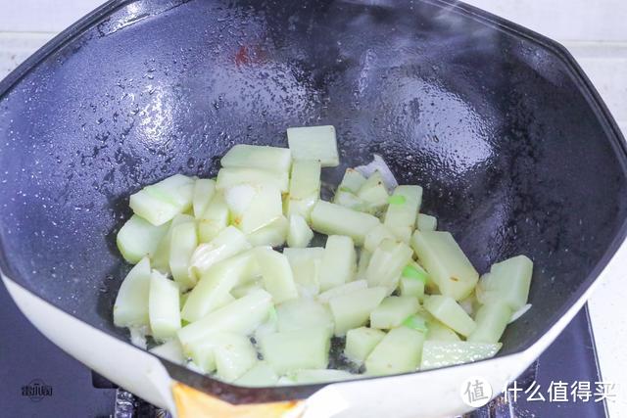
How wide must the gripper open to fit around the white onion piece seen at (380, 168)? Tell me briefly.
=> roughly 12 millimetres
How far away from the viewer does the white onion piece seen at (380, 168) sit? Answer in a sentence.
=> I'd say 640 millimetres.
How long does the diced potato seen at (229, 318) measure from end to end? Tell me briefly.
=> Approximately 47 millimetres.
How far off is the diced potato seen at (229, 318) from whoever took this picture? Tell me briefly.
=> Estimated at 557 millimetres.
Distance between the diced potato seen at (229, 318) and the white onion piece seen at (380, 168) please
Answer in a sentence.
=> It comes to 133 millimetres.
